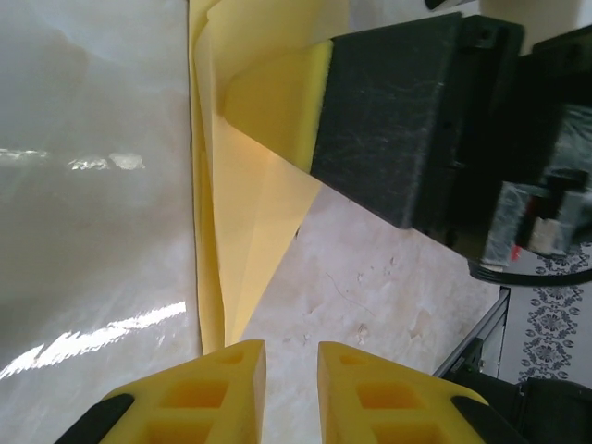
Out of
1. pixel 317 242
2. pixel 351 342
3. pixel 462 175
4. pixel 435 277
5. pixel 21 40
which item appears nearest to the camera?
pixel 21 40

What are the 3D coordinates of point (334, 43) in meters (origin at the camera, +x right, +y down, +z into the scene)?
(0.012, -0.048, 0.096)

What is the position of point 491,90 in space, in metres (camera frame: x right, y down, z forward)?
(0.058, -0.039, 0.104)

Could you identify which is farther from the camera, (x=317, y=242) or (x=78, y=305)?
(x=317, y=242)

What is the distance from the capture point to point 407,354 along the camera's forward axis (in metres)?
0.314

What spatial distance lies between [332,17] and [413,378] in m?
0.165

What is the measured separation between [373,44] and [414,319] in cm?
26.8

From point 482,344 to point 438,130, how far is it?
501 mm

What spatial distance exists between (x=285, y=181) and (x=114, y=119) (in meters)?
0.077

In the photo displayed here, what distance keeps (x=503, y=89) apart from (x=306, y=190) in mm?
93

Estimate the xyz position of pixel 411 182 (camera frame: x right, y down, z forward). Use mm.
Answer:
(34, -12, 102)

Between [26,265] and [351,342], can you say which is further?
[351,342]

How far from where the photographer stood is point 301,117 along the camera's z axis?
10.1 cm

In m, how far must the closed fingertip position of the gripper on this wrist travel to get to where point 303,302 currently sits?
0.094

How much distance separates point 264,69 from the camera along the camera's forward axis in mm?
108

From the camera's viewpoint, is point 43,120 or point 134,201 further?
point 134,201

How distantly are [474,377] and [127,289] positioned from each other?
43.5 cm

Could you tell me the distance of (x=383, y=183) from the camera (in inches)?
4.02

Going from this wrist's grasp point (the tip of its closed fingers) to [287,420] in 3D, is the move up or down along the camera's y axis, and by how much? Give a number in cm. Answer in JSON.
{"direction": "down", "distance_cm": 6.9}

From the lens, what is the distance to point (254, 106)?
112mm

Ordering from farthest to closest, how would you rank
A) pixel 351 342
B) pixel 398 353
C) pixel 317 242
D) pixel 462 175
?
1. pixel 398 353
2. pixel 351 342
3. pixel 317 242
4. pixel 462 175

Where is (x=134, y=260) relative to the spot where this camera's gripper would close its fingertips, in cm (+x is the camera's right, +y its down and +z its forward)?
(-5.1, -2.3, 2.2)

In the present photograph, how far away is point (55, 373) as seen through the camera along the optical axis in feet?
0.339

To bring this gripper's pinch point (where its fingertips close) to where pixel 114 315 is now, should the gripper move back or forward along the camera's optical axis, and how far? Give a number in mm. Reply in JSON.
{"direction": "forward", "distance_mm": 20}

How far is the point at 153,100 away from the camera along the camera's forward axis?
11.3 cm

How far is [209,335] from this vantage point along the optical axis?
0.468 ft

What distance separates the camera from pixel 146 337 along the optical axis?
0.405 feet
